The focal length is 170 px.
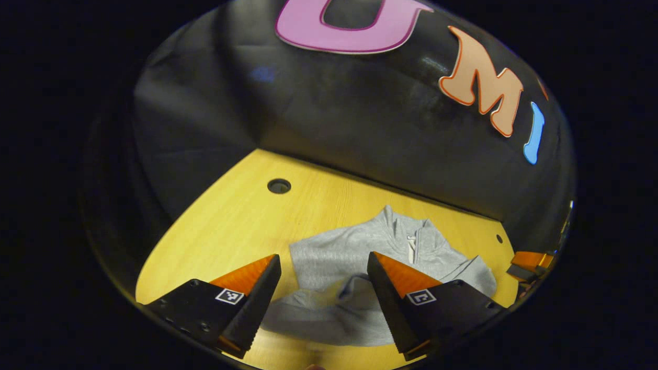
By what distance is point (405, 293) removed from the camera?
0.070 meters

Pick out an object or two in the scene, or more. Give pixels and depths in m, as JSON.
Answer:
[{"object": "yellow wooden worktop", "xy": [238, 226], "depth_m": 0.248}]

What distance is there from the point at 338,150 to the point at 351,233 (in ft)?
0.663

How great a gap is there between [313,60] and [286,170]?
0.294 m

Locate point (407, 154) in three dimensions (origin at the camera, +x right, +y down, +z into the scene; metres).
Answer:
(0.167, -0.074, 0.322)

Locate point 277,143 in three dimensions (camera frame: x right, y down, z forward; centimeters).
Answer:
(-12.4, -11.4, 38.0)

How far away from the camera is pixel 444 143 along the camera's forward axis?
0.281 metres

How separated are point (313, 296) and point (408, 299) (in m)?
0.159

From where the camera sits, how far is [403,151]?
321 millimetres

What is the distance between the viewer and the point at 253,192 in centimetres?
32.0

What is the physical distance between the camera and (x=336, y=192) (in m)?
0.384

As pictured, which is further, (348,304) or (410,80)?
(410,80)

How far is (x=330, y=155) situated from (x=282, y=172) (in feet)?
0.412

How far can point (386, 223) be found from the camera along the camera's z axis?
0.981 feet

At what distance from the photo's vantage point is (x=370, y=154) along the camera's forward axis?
13.78 inches

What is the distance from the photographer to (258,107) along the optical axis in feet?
0.989

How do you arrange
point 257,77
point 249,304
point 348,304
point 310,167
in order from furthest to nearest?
point 310,167
point 257,77
point 348,304
point 249,304

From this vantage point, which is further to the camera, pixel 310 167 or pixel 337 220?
pixel 310 167
